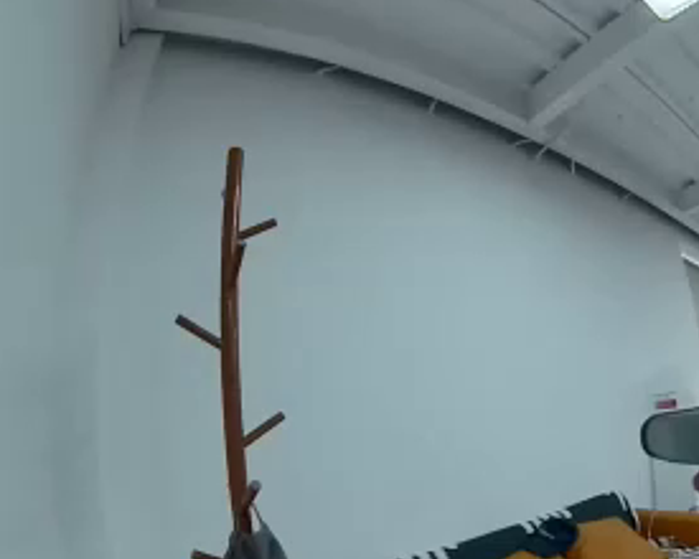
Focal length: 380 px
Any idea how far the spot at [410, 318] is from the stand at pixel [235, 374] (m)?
The spot at [410, 318] and the stand at pixel [235, 374] sit about 0.85 meters from each other.
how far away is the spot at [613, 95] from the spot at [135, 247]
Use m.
distance from the spot at [135, 247] to the spot at [613, 95] is roughly 2.36 meters
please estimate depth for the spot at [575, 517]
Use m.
In camera coordinates, the spot at [575, 517] has a depth of 1.24 meters.
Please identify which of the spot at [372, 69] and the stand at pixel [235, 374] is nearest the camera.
For the spot at [372, 69] versus the stand at pixel [235, 374], closer to the camera is the stand at pixel [235, 374].
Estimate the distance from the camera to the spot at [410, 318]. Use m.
The z-distance from the camera to the spot at [410, 318] is 1.38 meters.
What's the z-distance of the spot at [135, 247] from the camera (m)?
The distance from the camera to the spot at [135, 247] is 1.17 meters.
